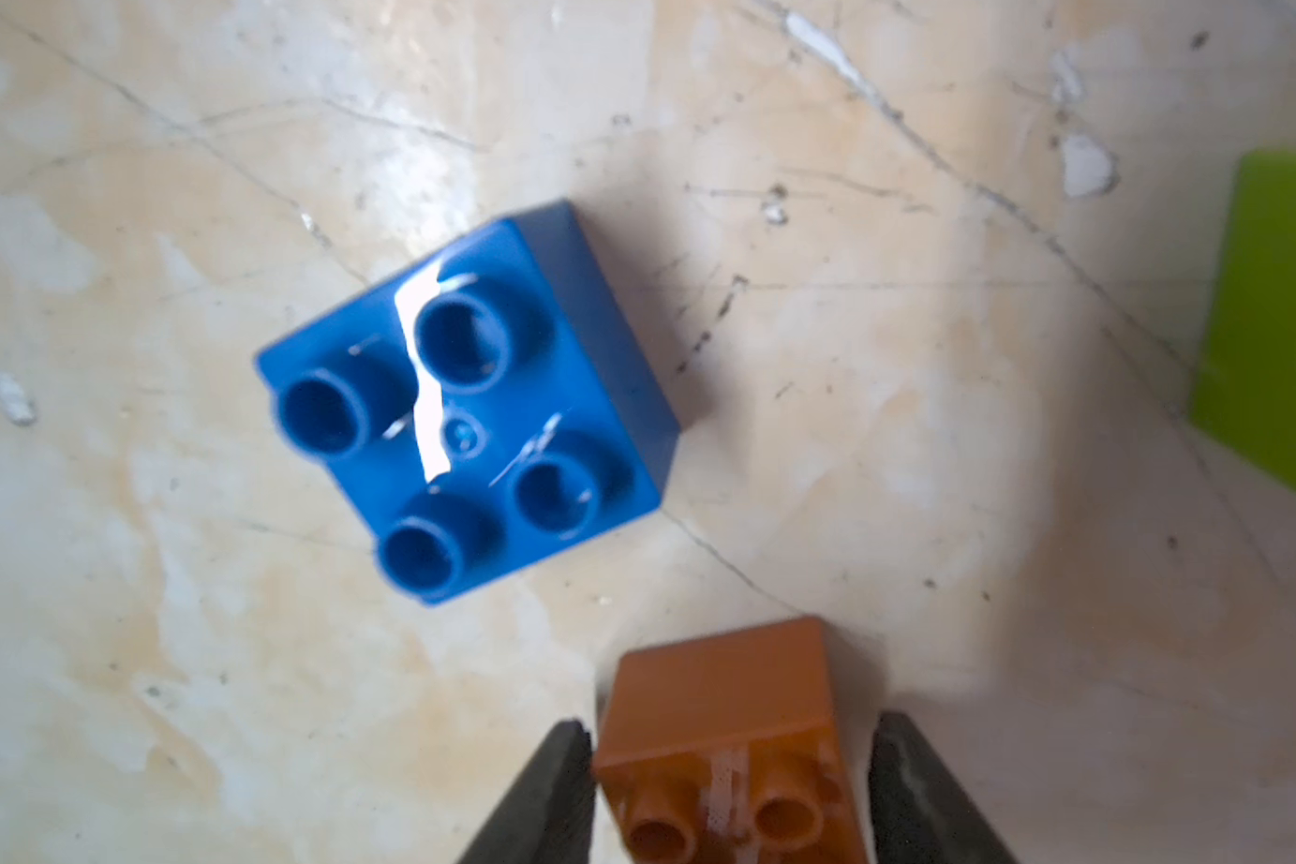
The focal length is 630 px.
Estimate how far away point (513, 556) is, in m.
0.072
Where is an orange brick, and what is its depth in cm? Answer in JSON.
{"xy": [721, 774], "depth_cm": 8.0}
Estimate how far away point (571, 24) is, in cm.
7.1
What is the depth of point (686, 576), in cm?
9.5
